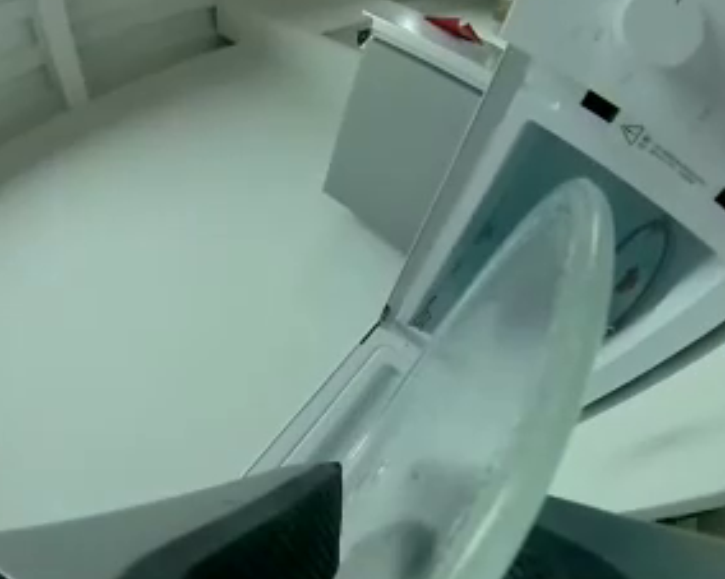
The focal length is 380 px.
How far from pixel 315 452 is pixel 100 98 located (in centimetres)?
195.0

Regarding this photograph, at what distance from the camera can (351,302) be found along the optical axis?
1080mm

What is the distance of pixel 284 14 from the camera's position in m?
1.725

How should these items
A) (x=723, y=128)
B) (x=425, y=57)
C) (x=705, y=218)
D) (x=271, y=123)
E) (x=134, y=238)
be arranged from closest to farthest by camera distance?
(x=723, y=128), (x=705, y=218), (x=425, y=57), (x=134, y=238), (x=271, y=123)

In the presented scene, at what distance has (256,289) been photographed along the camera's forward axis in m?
1.059

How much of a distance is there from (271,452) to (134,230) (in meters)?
1.036

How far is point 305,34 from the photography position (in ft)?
5.257

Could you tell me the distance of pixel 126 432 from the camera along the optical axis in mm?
791

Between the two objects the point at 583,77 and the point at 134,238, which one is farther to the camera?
the point at 134,238

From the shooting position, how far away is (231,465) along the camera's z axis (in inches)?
31.21

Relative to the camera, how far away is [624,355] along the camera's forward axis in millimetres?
300

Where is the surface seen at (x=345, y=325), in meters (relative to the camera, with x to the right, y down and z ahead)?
(-0.045, 0.097, 1.037)

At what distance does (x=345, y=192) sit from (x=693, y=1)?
1.071m

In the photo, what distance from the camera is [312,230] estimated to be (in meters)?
1.210

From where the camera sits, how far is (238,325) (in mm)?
989

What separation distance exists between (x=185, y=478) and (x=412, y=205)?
0.872 metres

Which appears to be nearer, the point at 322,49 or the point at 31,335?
the point at 31,335

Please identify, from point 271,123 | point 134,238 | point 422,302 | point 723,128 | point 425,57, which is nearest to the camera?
point 723,128

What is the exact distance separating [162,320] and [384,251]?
675 millimetres

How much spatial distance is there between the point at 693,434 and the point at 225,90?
1954 millimetres

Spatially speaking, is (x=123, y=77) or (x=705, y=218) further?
(x=123, y=77)

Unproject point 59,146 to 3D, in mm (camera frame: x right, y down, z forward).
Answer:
(-1225, -565, 1287)

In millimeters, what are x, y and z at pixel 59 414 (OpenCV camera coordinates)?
(-726, 300, 778)
